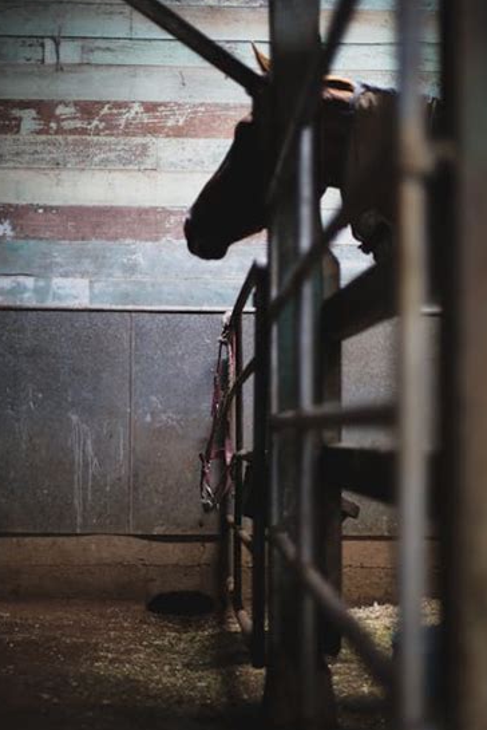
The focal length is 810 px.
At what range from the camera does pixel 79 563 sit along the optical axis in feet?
13.7

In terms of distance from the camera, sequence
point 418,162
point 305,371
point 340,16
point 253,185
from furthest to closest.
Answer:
point 253,185 → point 305,371 → point 340,16 → point 418,162

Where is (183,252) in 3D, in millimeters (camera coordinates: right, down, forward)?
(-324, -607, 4422)

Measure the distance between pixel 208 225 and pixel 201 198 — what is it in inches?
3.6

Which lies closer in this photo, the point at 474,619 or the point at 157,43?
the point at 474,619

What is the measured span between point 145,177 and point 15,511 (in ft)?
6.30

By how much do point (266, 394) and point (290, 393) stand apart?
1.04 ft

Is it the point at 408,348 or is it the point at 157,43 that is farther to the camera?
the point at 157,43

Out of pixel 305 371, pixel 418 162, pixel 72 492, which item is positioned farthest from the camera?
pixel 72 492

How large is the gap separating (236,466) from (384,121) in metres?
1.52

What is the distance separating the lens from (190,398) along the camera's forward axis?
14.2 ft

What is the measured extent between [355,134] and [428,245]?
58.8 inches

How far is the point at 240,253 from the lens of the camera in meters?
4.45

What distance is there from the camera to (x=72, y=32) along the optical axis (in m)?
4.50

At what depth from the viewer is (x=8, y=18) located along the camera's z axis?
449cm

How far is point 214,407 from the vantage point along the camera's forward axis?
380 centimetres

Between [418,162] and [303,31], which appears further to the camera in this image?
[303,31]

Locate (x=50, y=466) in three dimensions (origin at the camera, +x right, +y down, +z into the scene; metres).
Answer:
(-1.02, 0.54, 4.25)

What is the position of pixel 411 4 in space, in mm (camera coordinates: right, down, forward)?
(179, -384, 892)

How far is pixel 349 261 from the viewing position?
14.7ft

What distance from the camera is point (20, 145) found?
4418mm

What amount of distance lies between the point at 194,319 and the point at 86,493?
1.09m

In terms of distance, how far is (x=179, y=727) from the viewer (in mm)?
2145
